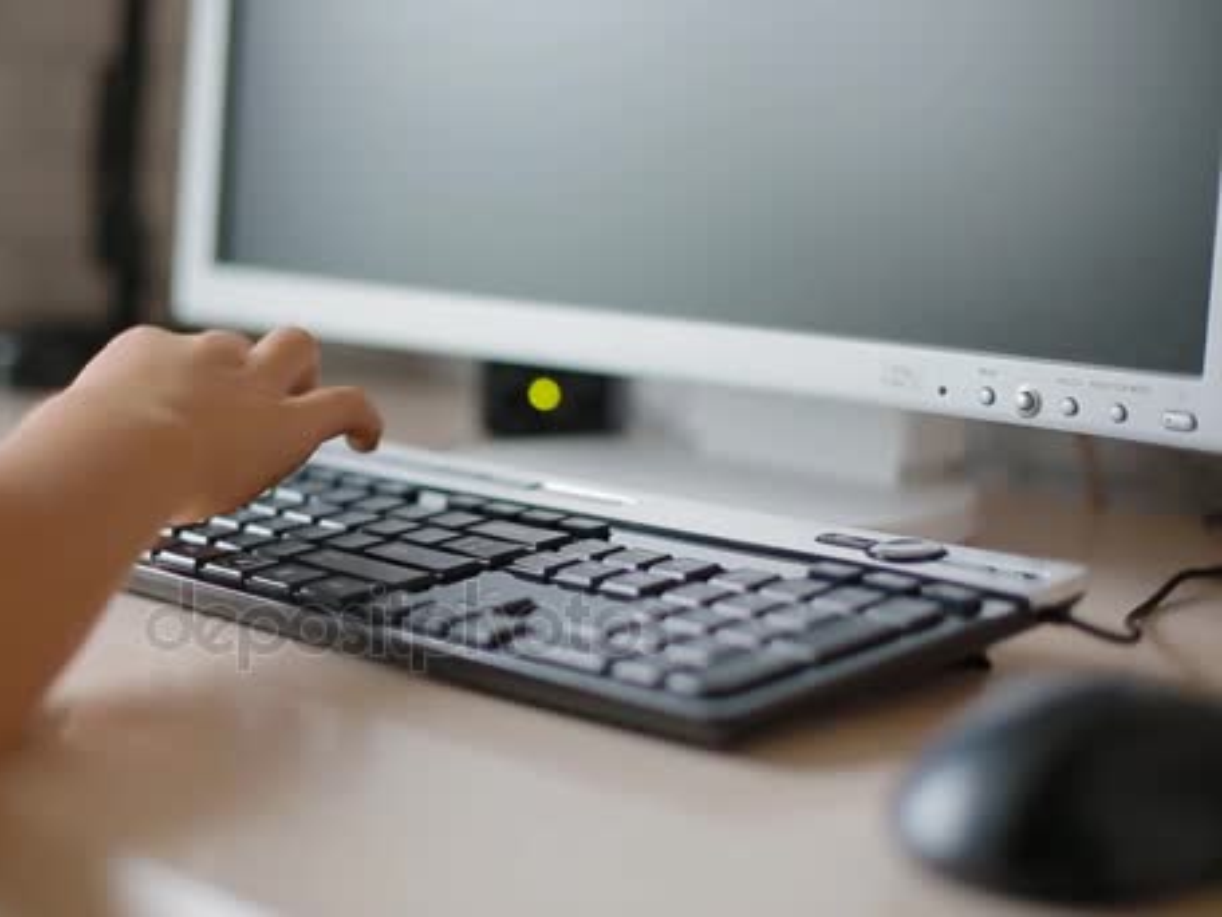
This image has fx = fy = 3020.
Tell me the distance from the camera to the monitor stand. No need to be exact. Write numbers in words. One hundred twelve centimetres.
